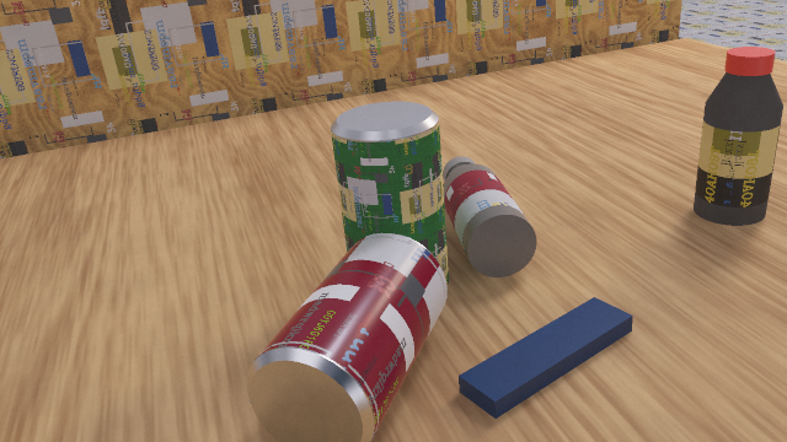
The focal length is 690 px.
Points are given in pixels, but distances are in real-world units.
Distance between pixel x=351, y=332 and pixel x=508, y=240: 17 centimetres
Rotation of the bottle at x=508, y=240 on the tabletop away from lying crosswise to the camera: 83°
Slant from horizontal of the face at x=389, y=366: 73°
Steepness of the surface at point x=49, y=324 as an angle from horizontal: 0°
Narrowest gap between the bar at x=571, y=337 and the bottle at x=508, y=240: 6 centimetres
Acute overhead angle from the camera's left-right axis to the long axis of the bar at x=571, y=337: 36°
